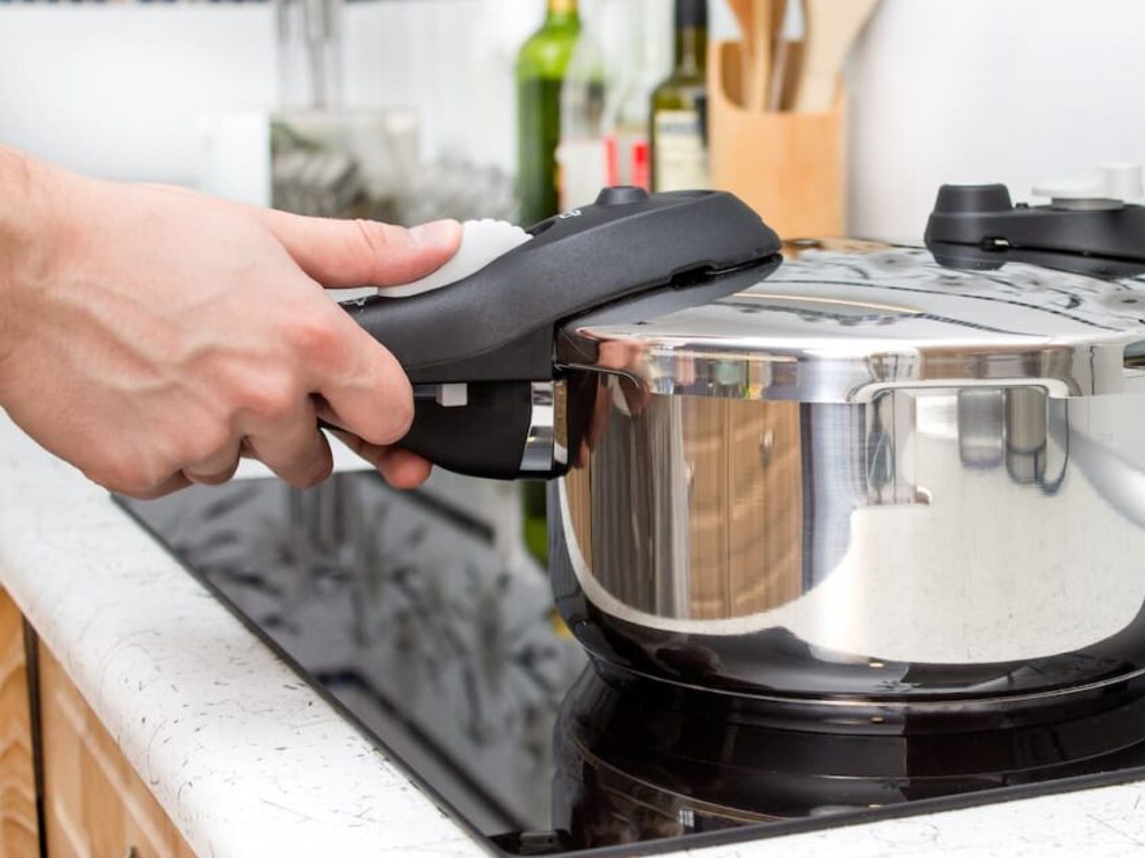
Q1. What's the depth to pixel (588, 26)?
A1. 69.5 inches

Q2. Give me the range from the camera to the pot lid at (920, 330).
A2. 32.7 inches

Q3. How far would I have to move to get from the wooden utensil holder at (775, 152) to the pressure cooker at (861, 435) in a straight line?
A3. 23.9 inches

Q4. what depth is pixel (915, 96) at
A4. 56.1 inches

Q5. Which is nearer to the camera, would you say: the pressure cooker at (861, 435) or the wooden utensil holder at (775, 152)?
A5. the pressure cooker

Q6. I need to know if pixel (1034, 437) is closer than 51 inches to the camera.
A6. yep

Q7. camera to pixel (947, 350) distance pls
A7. 32.5 inches

